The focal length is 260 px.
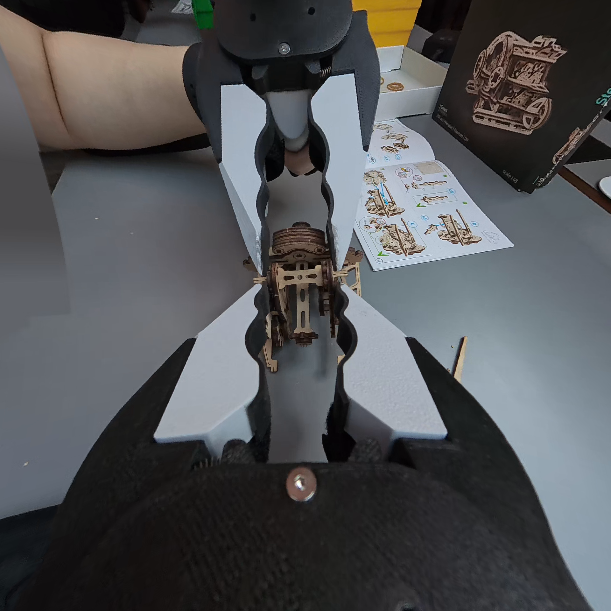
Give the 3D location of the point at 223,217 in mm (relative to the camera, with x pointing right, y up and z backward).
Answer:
(-84, 90, -263)

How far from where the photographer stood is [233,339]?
93 mm

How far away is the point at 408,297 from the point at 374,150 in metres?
0.22

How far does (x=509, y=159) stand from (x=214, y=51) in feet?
1.05

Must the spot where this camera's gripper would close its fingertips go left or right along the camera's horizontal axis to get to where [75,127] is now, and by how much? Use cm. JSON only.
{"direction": "left", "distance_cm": 24.3}

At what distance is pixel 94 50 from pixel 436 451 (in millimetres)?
396

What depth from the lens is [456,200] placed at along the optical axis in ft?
0.92

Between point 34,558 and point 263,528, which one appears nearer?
point 263,528

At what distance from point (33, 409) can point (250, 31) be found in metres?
0.26

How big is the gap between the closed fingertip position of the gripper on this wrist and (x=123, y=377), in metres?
0.14

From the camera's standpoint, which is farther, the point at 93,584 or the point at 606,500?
the point at 606,500

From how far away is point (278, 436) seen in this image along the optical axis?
0.515 ft

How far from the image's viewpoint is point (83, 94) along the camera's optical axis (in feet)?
0.82

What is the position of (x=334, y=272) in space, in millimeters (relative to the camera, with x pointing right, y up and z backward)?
(17, 19, -147)

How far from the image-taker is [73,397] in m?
0.17

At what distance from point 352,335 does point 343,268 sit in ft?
0.24

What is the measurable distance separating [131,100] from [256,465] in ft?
1.13

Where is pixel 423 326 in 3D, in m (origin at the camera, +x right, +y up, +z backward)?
(0.091, -0.016, -0.198)

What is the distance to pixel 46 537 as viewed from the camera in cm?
11.6

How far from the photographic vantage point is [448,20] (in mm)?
2126

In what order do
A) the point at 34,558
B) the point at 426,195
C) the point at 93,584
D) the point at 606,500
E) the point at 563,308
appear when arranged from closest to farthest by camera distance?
the point at 93,584 → the point at 34,558 → the point at 606,500 → the point at 563,308 → the point at 426,195

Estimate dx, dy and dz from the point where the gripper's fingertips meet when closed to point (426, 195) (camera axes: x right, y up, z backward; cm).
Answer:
(13.5, 10.8, -13.0)

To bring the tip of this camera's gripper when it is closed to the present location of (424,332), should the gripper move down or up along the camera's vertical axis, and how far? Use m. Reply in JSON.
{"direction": "down", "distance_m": 0.033}

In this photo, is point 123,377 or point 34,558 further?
point 123,377

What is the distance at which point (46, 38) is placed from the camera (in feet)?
0.80

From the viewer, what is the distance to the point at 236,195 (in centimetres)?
14.0

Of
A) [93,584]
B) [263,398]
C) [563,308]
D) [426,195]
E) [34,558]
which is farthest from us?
[426,195]
